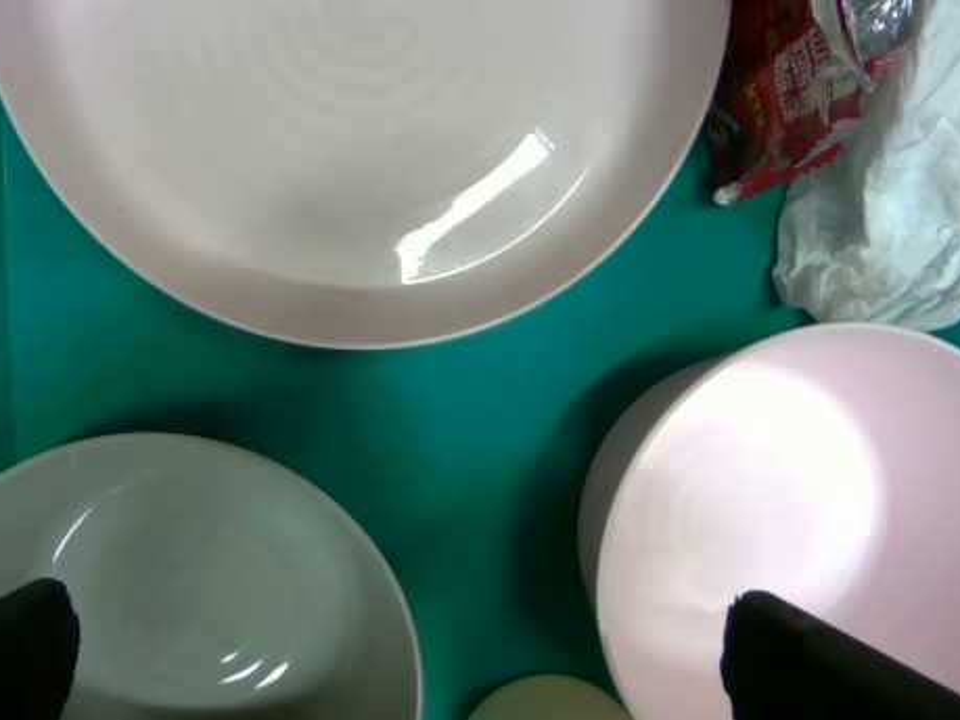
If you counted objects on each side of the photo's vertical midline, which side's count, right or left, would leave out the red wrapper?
left
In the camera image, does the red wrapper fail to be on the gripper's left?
yes
